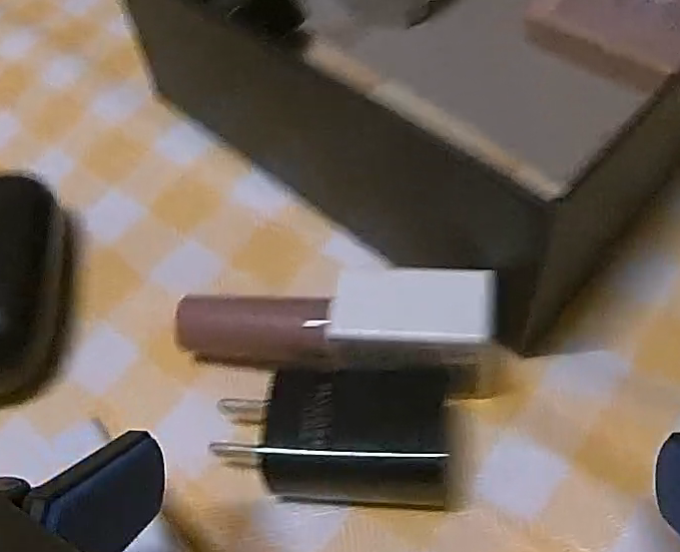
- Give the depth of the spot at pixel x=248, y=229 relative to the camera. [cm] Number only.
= 24.1
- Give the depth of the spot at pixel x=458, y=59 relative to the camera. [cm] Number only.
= 27.3
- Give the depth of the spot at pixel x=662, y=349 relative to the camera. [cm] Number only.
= 20.0
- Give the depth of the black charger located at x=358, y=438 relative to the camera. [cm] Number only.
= 17.2
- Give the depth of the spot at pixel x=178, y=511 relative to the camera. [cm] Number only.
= 18.8
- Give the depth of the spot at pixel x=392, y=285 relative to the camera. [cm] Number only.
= 18.7
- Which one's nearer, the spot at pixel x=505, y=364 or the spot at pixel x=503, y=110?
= spot at pixel x=505, y=364
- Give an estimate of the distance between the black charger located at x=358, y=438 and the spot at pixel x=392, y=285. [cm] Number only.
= 4.0
